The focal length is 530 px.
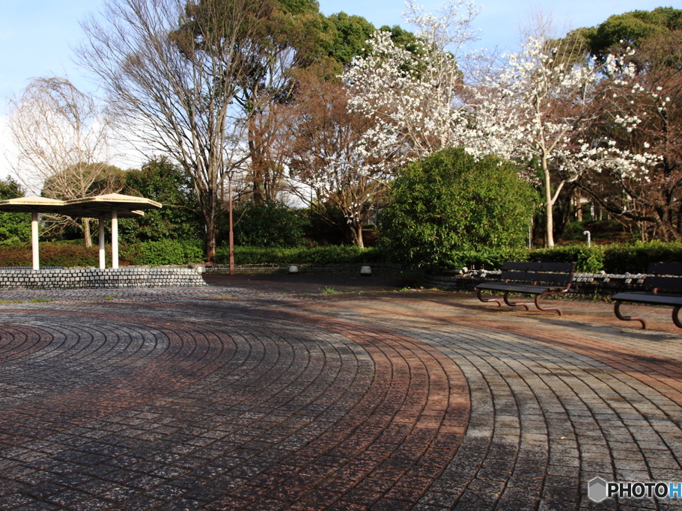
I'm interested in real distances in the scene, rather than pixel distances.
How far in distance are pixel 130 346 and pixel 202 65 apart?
79.4ft

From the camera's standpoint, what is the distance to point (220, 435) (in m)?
3.57

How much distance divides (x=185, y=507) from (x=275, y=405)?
164cm

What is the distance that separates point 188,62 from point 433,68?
42.4ft

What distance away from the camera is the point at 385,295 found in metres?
14.4

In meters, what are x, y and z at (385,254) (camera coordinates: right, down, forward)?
(1.64, -0.06, 19.83)

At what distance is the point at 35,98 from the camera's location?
2735 cm

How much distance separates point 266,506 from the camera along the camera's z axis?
261 cm

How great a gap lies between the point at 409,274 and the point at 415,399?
1693 centimetres

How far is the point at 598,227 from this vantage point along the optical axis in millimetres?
37608

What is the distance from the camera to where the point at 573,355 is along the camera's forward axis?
602cm

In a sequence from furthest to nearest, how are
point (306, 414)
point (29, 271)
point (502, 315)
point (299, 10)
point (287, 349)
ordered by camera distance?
point (299, 10) > point (29, 271) > point (502, 315) > point (287, 349) > point (306, 414)

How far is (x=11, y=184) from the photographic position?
3278cm

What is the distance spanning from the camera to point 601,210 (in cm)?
3905

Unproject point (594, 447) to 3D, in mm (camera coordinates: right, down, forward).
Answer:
(1555, 1183, 3284)

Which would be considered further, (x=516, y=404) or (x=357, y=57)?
(x=357, y=57)

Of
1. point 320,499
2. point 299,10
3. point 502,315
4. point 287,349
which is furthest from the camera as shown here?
point 299,10

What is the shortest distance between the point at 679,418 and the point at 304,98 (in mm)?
25693

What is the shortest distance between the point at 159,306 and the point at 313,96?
18.3 metres

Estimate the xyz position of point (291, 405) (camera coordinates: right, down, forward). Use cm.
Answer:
(-39, 119, 424)

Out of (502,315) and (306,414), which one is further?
(502,315)

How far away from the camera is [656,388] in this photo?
4608 mm
